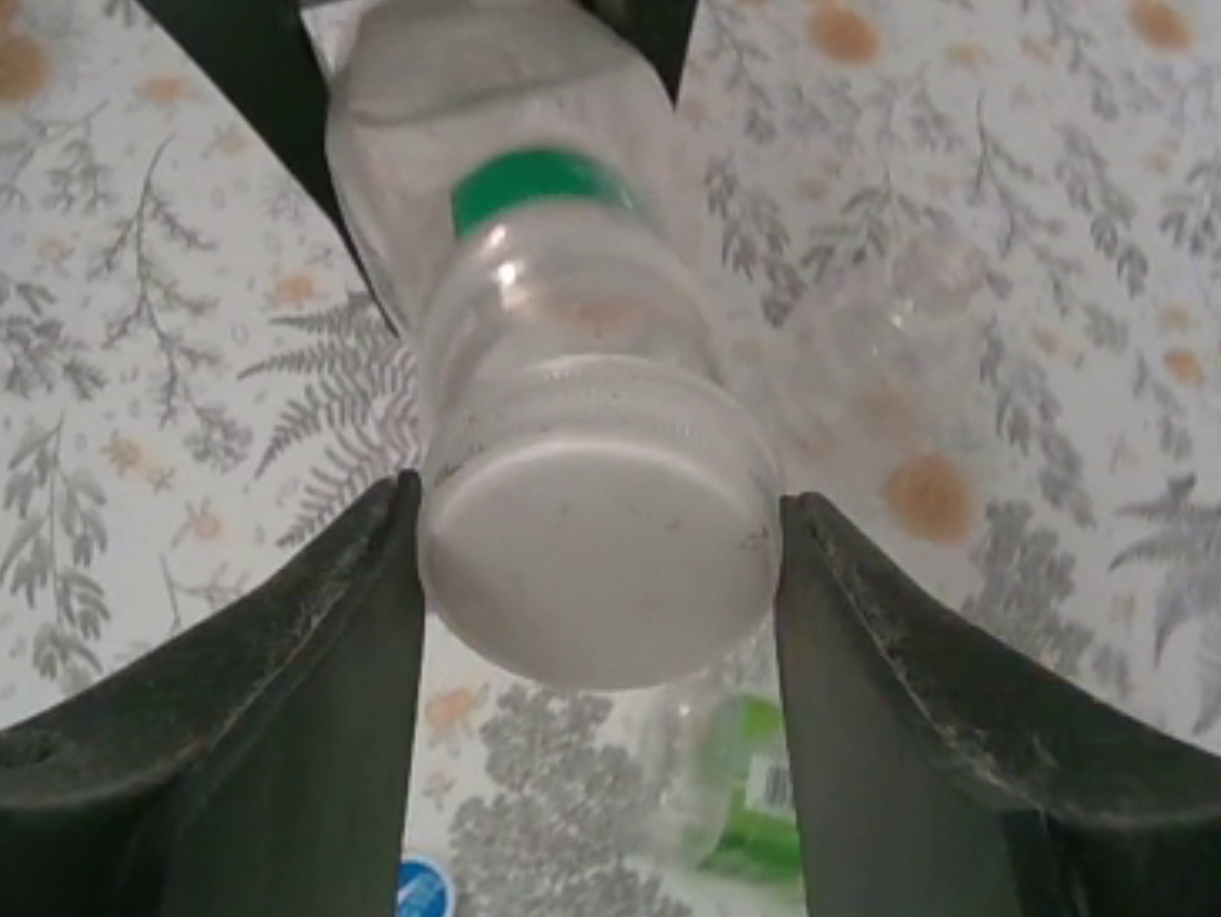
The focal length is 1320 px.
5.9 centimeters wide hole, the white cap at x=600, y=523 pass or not yes
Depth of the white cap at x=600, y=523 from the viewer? 5.2 inches
